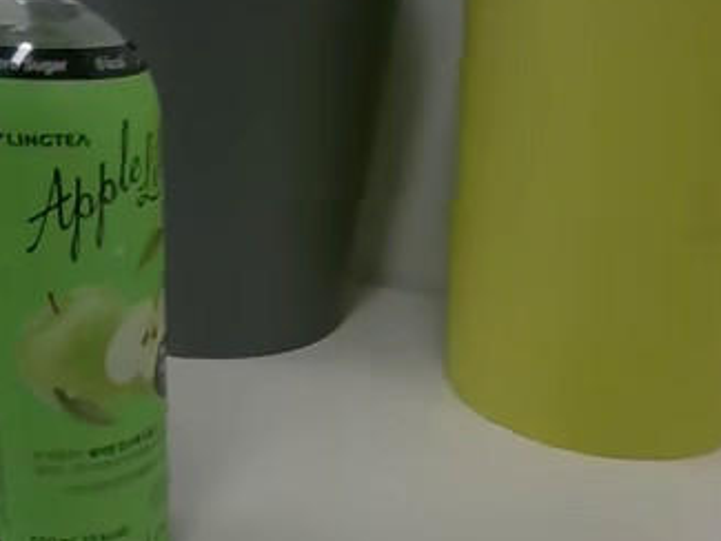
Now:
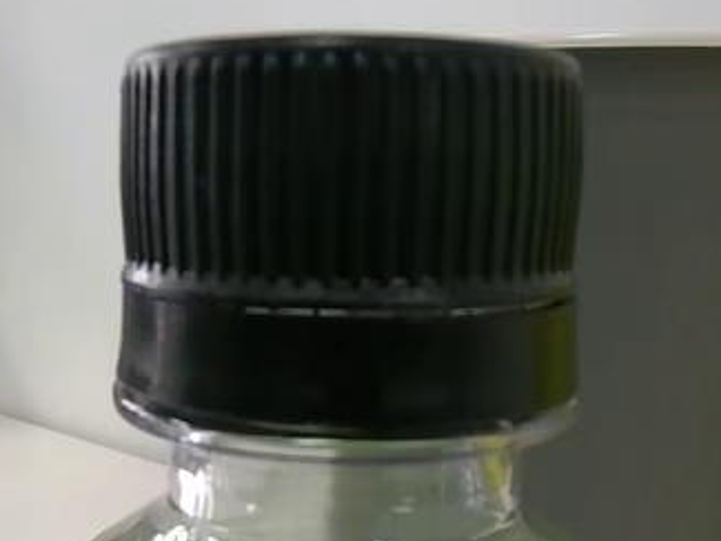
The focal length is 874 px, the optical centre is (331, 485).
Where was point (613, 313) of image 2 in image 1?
[210, 10]
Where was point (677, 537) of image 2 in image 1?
[266, 163]
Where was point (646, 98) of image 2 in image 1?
out of view
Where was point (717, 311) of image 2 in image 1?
[270, 10]
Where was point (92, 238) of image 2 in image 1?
out of view
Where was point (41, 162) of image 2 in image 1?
out of view
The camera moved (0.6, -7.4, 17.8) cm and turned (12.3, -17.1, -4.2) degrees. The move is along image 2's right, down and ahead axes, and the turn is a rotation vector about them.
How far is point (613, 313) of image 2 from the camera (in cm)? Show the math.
In image 1: (210, 10)
Lens distortion: small
With the camera's turn undone = (210, 10) rotated by (-12.3, 17.1, 4.2) degrees = (499, 231)
Shift in x = 499 − 613 = -114 px
Pixels from centre = 499 − 331 = 168 px
Depth = (focal length × move right − pixels from centre × move ahead) ÷ shift = (874 × 0.6 − 168 × 17.8) ÷ (-114) = (524.4 − 2990.4) ÷ (-114) = -2466 ÷ (-114) = 21.6 cm
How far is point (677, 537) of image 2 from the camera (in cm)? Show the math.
In image 1: (266, 163)
Lens distortion: small
With the camera's turn undone = (266, 163) rotated by (-12.3, 17.1, 4.2) degrees = (544, 365)
Shift in y = 365 − 537 = -172 px
Pixels from centre = 365 − 485 = -120 px
Depth = (focal length × move down − pixels from centre × move ahead) ÷ shift = (874 × (-7.4) − (-120) × 17.8) ÷ (-172) = (-6467.6 − (-2136)) ÷ (-172) = -4331.6 ÷ (-172) = 25.2 cm
